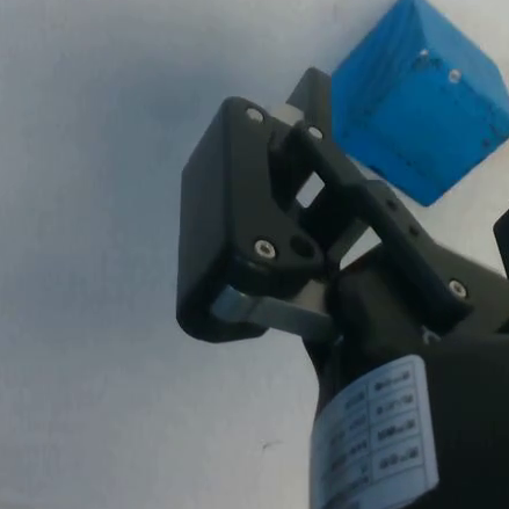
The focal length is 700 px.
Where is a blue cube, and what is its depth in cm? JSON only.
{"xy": [422, 108], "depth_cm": 24.6}
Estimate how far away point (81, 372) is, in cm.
42.1
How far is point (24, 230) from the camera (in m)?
0.346
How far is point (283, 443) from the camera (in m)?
0.475
